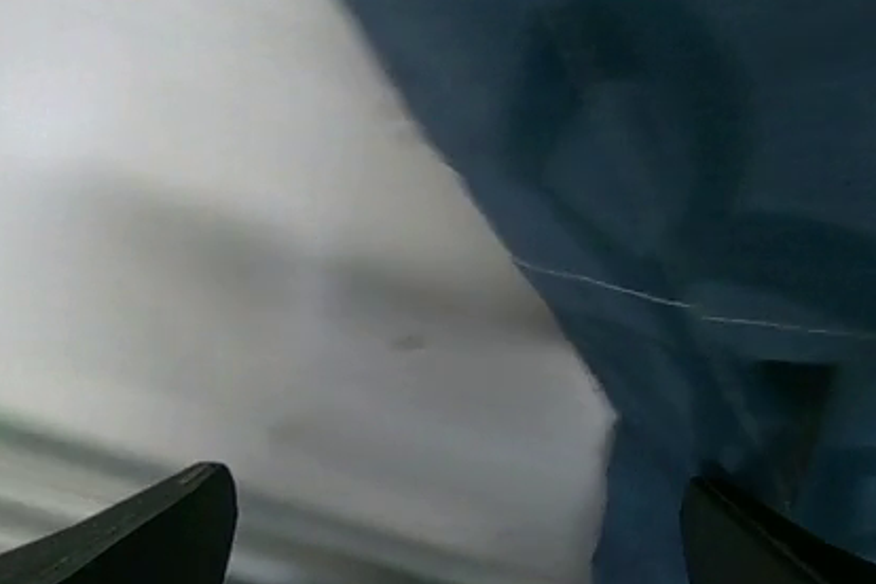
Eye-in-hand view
<question>What side-to-side motion aligns the claw with the blue fabric at (805, 142)?</question>
<answer>right 0.055 meters</answer>
<question>By how much should the gripper move forward to bring its tips level with the blue fabric at (805, 142)?</question>
<answer>0.028 meters</answer>
